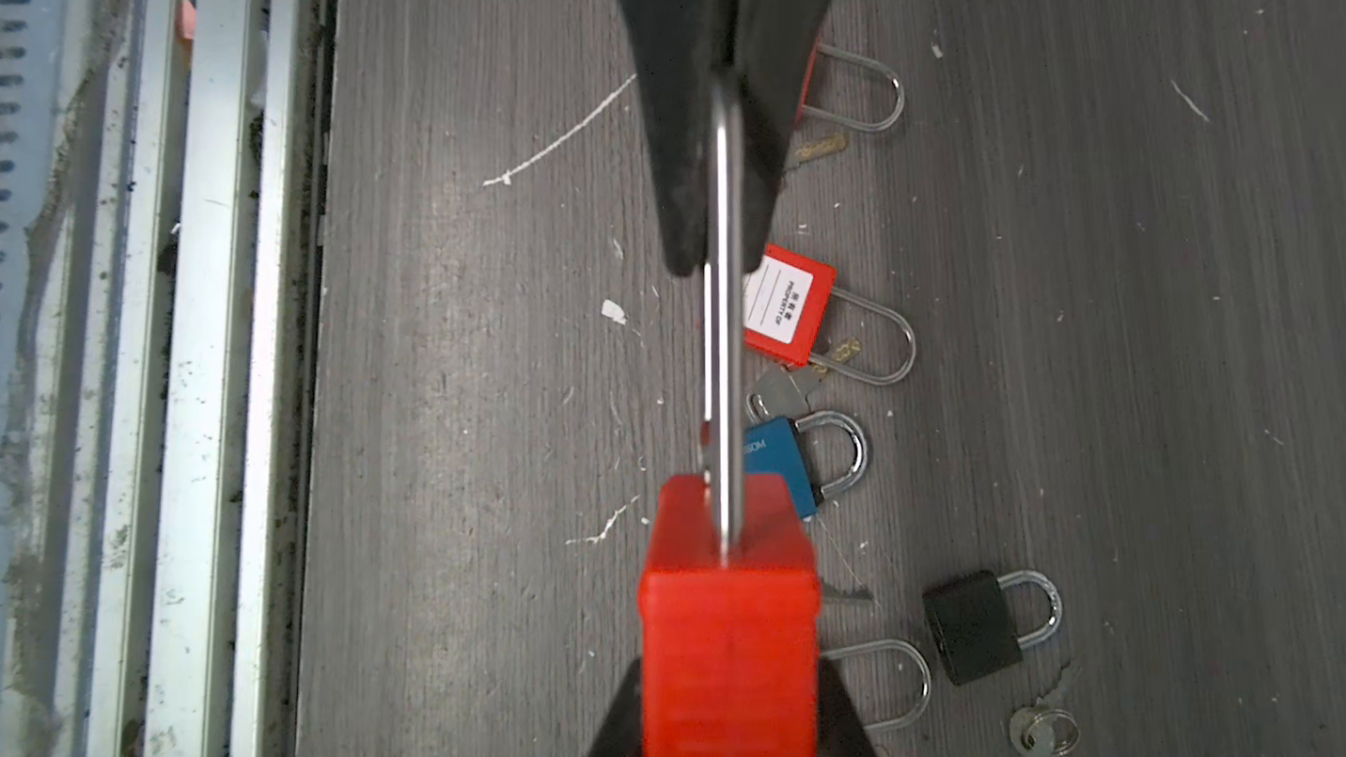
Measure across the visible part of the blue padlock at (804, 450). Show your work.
Real size ≈ 3.8 cm
Endpoints: (780, 418), (838, 495)
Size in the image = √((838 − 780)² + (495 − 418)²) = 96 px
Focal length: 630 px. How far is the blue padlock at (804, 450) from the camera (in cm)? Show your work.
Depth = focal length × real size / size in the image = 630 × 3.8 / 96 = 24.9 cm
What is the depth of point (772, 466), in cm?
23.9
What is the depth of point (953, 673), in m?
0.238
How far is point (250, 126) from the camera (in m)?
0.263
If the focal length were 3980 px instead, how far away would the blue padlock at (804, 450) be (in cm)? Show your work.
Depth = focal length × real size / size in the image = 3980 × 3.8 / 96 = 157.5 cm
